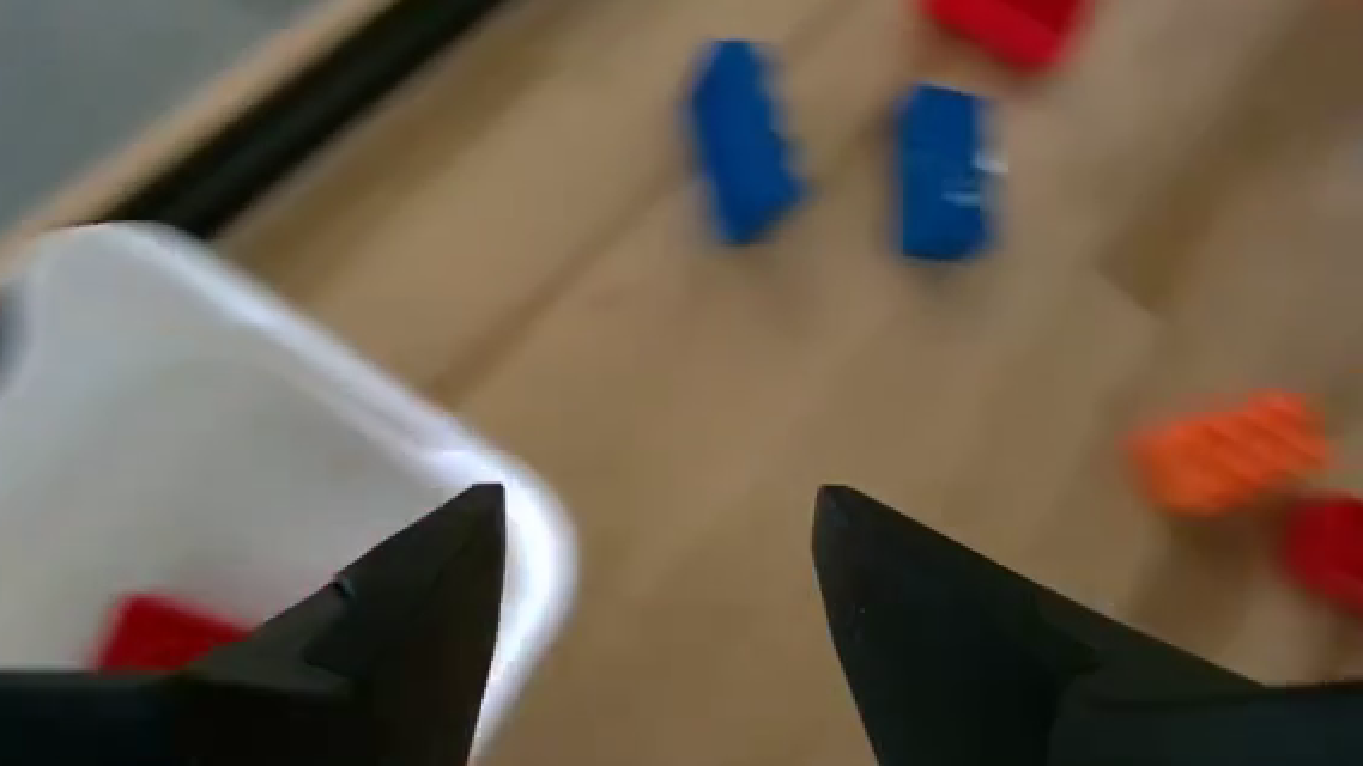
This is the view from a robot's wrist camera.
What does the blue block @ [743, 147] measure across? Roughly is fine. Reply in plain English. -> That'd be about 3cm.
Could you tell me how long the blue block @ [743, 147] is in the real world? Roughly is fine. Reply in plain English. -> Approximately 7cm.
